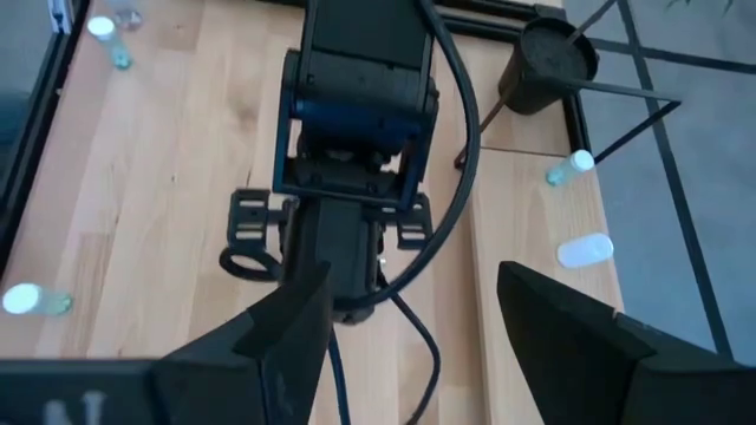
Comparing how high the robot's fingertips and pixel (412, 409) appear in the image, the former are higher.
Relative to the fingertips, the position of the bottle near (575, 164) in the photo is higher.
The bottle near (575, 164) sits 43.1 centimeters from the gripper's fingertips.
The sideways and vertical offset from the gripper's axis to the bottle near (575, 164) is 23.0 centimeters to the right and 5.6 centimeters down.
